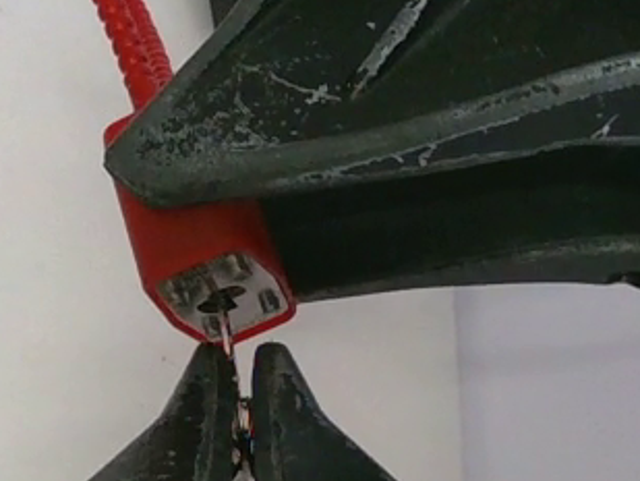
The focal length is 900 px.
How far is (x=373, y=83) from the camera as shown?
12.8 cm

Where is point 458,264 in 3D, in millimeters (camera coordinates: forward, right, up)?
(157, 24, -4)

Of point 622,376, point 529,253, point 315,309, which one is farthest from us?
point 622,376

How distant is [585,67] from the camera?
0.116 metres

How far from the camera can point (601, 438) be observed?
0.741m

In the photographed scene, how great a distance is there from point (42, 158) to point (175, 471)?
35.4cm

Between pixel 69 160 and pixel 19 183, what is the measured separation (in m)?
0.033

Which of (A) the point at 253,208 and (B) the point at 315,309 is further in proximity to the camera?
(B) the point at 315,309

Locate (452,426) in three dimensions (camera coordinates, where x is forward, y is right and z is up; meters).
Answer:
(0.769, 0.111, -0.158)

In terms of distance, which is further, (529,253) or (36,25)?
(36,25)

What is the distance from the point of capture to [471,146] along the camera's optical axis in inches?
4.84

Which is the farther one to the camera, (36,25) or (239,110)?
(36,25)

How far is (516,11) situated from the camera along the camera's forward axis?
0.428 ft

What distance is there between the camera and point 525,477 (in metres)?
0.775

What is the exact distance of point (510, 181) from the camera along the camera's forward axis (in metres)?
0.160

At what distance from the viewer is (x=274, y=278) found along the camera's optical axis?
0.139 m

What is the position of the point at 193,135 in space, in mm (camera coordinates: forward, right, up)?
(130, -19, 15)

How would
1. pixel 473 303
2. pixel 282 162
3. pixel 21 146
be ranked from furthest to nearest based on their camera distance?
pixel 473 303
pixel 21 146
pixel 282 162

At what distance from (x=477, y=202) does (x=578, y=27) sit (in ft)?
0.132

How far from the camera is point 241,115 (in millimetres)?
130

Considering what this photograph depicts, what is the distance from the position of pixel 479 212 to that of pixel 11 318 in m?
0.293

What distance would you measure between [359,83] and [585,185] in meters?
0.052

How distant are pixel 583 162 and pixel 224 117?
0.217 feet
